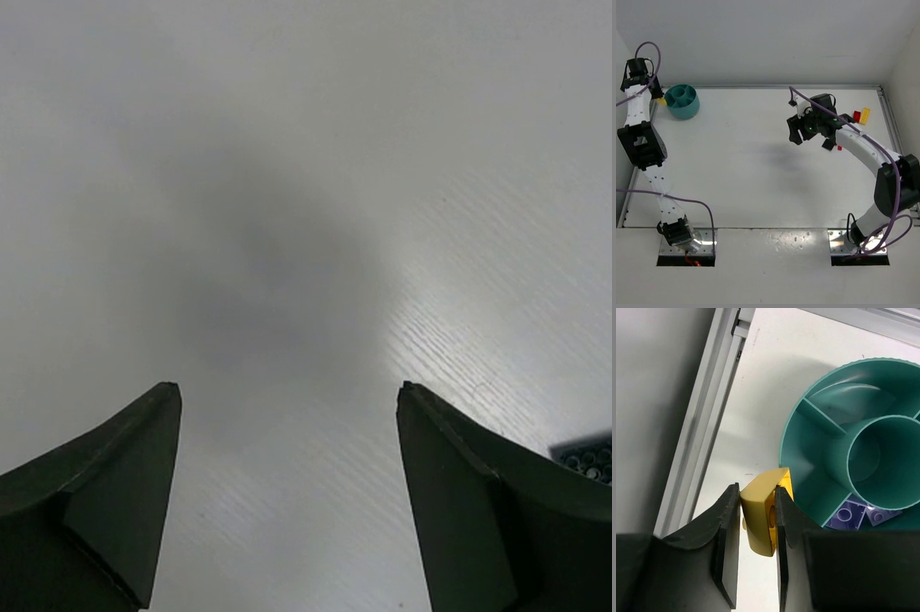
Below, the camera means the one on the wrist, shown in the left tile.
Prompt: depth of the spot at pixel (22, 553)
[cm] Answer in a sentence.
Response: The z-distance from the camera to the spot at pixel (22, 553) is 6.1 cm.

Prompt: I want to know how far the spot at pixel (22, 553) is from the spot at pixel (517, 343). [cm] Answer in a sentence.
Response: In the real scene, the spot at pixel (22, 553) and the spot at pixel (517, 343) are separated by 26.6 cm, point to point.

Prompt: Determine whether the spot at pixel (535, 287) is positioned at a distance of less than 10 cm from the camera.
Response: no

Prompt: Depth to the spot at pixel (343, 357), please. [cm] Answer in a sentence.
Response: Measured from the camera, the spot at pixel (343, 357) is 29.3 cm away.

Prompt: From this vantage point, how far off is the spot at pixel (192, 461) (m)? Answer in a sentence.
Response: The spot at pixel (192, 461) has a depth from the camera of 0.301 m.

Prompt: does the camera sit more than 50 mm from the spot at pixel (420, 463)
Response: yes

